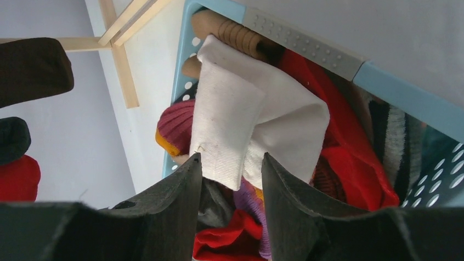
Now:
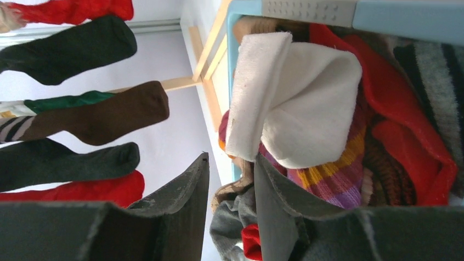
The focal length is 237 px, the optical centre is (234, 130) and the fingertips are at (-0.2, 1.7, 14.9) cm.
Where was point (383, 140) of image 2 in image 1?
[330, 159]
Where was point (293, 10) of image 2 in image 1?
[287, 37]
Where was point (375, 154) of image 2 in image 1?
[320, 169]
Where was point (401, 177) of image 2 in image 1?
[337, 188]
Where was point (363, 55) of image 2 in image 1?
[326, 92]
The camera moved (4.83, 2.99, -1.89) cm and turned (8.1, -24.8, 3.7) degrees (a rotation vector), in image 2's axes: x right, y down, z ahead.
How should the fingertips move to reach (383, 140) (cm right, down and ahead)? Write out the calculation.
In image 1: (330, 159)
Lens distortion: small
With the camera's turn undone = (330, 159) rotated by (-8.1, 24.8, -3.7) degrees = (498, 199)
Parallax in x = 498 - 383 = 115 px
Pixels from centre = 498 - 234 = 264 px
Depth = (focal length · move right - pixels from centre · move ahead) / parallax = (237 · 4.83 - 264 · (-1.89)) / 115 = (1144.71 - (-498.96)) / 115 = 1643.67 / 115 = 14.3 cm
Right of the camera = (x - centre x) · depth / focal length = (383 - 234) · 14.3 / 237 = 9.0 cm
Down from the camera = (y - centre y) · depth / focal length = (140 - 130) · 14.3 / 237 = 0.6 cm
Offset = (right, down, depth) - fingertips = (9.0, 0.6, 14.3) - (-0.2, 1.7, 14.9) = (9.2, -1.1, -0.6) cm
Between the fingers? no
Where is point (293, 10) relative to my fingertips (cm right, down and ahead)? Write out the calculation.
In image 1: (287, 37)
Lens distortion: small
With the camera's turn undone = (287, 37) rotated by (-8.1, 24.8, -3.7) degrees = (402, 52)
Parallax in x = 402 - 293 = 109 px
Pixels from centre = 402 - 234 = 168 px
Depth = (focal length · move right - pixels from centre · move ahead) / parallax = (237 · 4.83 - 168 · (-1.89)) / 109 = (1144.71 - (-317.52)) / 109 = 1462.23 / 109 = 13.4 cm
Right of the camera = (x - centre x) · depth / focal length = (293 - 234) · 13.4 / 237 = 3.3 cm
Down from the camera = (y - centre y) · depth / focal length = (10 - 130) · 13.4 / 237 = -6.8 cm
Offset = (right, down, depth) - fingertips = (3.3, -6.8, 13.4) - (-0.2, 1.7, 14.9) = (3.5, -8.5, -1.5) cm
Between the fingers? no
